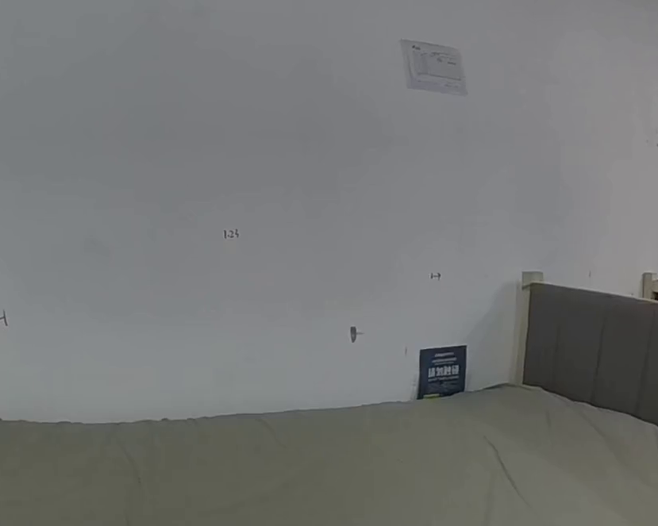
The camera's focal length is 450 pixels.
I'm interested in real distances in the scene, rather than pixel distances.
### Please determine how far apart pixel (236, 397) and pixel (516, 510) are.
That's roughly 786 mm.

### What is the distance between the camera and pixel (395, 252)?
Roughly 1346 mm from the viewpoint.

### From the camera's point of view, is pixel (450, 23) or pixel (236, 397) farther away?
Probably pixel (450, 23).

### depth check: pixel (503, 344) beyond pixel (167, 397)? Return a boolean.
True

